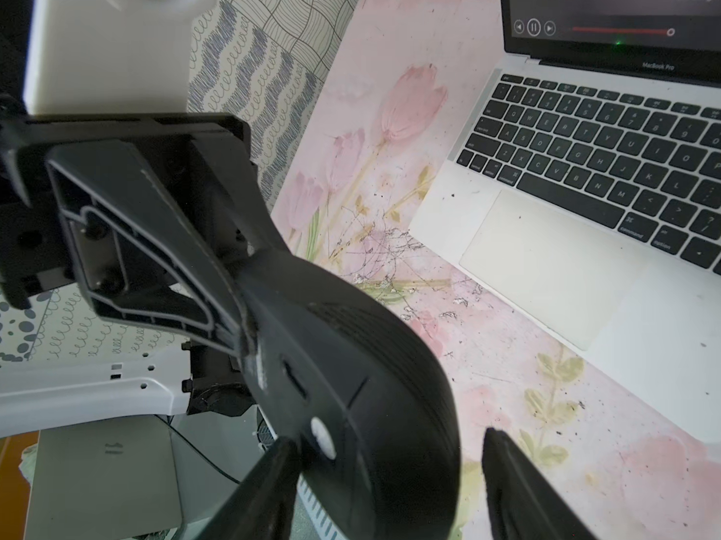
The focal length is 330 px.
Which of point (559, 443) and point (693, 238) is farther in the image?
point (559, 443)

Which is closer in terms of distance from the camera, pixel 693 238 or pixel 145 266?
pixel 145 266

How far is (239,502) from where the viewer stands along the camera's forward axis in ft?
0.235

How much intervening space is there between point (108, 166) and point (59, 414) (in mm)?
351

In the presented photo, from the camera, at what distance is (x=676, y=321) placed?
20.8 centimetres

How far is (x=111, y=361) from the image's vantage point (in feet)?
1.263

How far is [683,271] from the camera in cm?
21.0

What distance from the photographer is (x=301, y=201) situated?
0.602m

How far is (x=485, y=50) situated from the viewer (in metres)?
0.373

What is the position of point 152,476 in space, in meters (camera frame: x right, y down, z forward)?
(-0.396, 0.370, 0.673)

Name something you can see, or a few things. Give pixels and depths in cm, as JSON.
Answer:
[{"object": "black oval mouse", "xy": [355, 399], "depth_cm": 6.8}]

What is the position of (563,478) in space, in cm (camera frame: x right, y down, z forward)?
(16.0, 15.3, 24.6)

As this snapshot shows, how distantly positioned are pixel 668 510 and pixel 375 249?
0.349m

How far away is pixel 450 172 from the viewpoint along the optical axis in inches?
14.53

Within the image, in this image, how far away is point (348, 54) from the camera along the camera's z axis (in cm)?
58.6

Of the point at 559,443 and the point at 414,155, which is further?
the point at 414,155

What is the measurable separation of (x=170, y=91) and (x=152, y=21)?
1.07 inches

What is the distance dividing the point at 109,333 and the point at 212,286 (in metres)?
0.708
